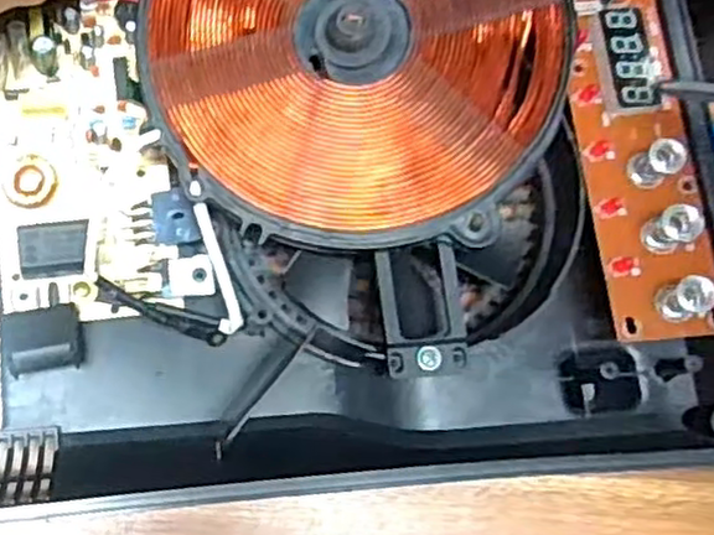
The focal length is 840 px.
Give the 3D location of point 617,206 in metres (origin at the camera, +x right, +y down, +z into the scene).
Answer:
(0.092, -0.022, 0.338)

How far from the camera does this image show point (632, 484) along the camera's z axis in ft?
1.204

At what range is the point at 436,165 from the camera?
0.320m

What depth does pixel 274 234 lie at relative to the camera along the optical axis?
307 millimetres

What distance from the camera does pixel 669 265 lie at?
0.334 meters

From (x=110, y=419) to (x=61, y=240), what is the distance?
0.072m

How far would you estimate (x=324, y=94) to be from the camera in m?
0.319

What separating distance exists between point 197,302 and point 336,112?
9.0 cm

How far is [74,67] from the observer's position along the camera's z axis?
1.107 ft

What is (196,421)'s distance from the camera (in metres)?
0.319

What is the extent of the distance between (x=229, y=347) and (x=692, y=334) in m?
0.166

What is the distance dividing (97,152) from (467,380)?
0.170m

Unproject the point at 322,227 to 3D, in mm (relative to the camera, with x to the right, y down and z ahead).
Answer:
(-14, -15, 308)

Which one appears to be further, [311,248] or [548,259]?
[548,259]

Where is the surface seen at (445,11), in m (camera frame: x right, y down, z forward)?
(0.030, -0.095, 0.331)

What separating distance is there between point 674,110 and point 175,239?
193 mm

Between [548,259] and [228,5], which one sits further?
[548,259]

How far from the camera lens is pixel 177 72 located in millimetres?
308

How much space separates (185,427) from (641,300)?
173 millimetres

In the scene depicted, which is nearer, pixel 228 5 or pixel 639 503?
pixel 228 5

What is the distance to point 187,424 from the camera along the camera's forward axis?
318mm
